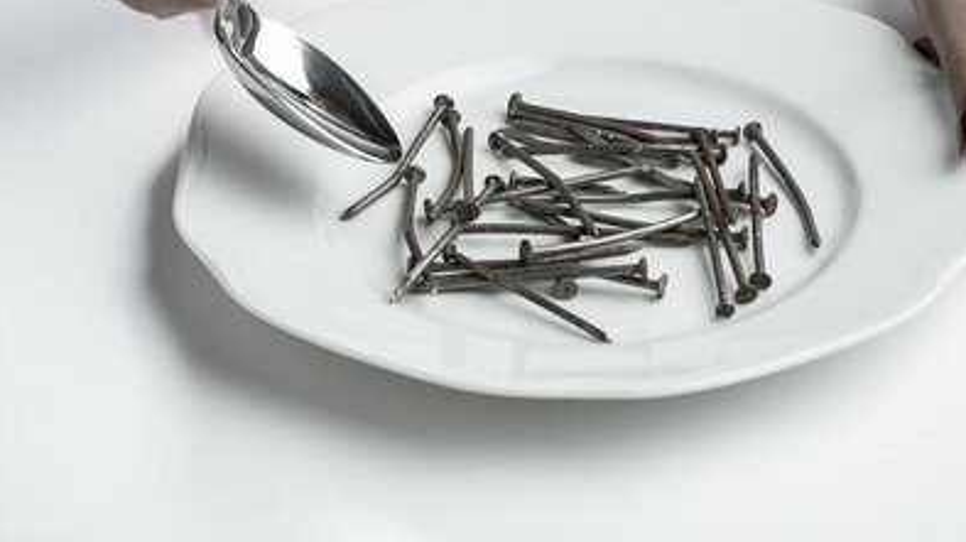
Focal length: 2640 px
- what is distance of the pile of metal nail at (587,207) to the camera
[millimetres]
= 840
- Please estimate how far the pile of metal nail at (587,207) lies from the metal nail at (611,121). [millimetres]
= 49
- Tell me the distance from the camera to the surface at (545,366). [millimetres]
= 758
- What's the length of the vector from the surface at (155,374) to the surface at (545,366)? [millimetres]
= 124
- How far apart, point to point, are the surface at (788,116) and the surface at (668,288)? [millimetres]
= 105
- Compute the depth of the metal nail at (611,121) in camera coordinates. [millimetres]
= 881
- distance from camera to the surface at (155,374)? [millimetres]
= 795
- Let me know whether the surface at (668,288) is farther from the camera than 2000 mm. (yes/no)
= No
